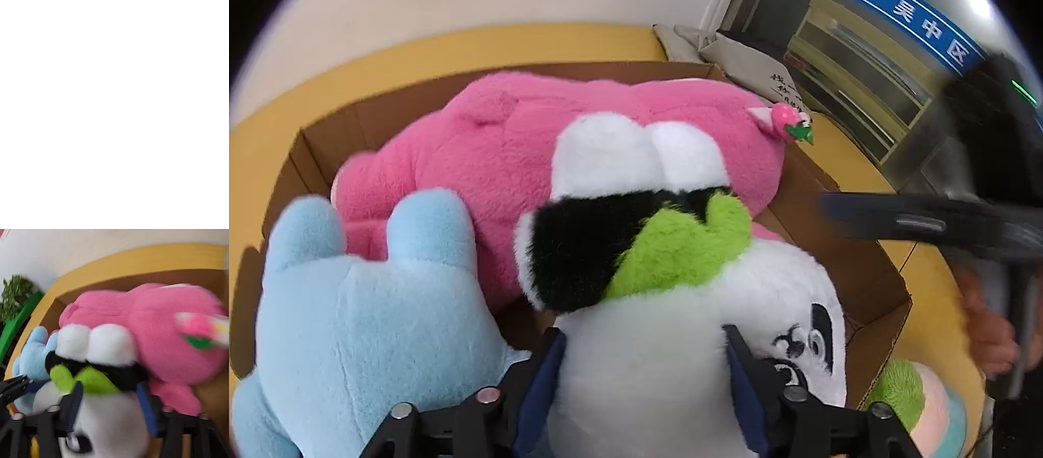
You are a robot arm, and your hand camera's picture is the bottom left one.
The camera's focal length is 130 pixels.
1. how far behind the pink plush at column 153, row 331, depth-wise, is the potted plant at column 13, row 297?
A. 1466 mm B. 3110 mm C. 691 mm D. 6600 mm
C
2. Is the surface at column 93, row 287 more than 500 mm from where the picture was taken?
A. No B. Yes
A
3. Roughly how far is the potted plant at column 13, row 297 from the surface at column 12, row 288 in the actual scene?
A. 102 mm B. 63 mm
A
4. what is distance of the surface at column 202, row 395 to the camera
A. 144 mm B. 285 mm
A
